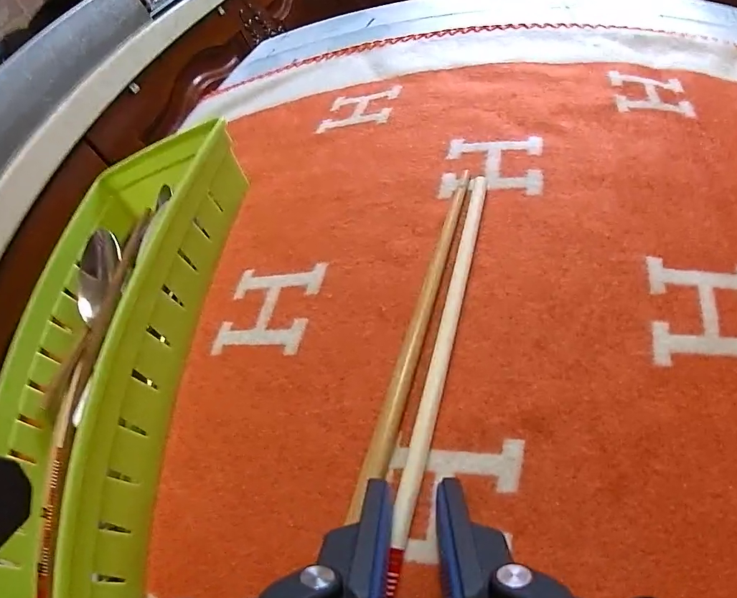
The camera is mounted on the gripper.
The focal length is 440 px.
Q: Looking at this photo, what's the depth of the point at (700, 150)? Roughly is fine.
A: 16 centimeters
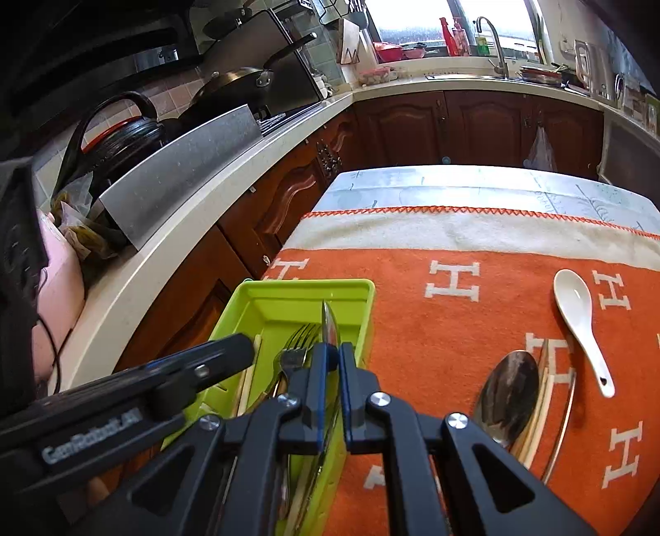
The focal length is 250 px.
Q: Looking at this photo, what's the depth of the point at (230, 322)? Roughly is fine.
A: 19 centimeters
